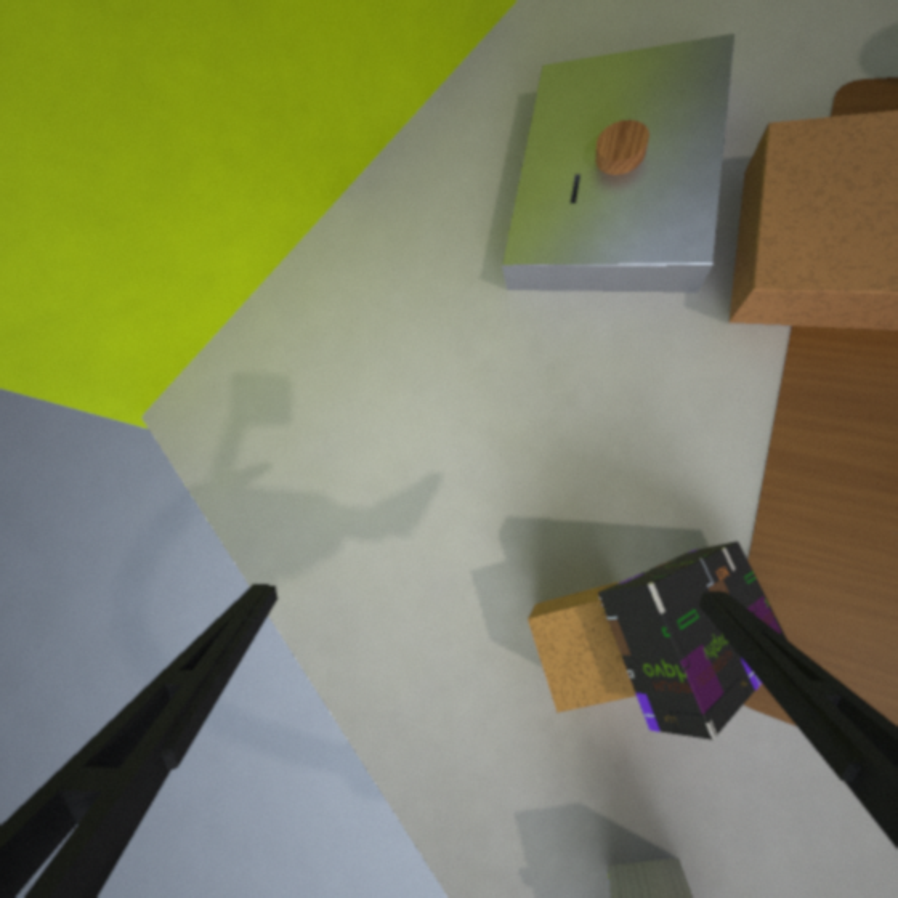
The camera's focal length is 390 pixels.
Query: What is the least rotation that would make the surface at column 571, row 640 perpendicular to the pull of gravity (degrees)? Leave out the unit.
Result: 0
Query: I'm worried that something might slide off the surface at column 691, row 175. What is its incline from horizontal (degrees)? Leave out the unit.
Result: 0
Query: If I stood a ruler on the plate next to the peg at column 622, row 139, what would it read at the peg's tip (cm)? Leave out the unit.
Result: 1.1
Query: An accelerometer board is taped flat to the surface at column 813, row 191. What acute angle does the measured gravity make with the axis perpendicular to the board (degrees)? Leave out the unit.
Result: 0
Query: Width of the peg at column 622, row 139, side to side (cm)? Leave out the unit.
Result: 3.4
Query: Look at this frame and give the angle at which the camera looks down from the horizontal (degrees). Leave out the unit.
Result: 69
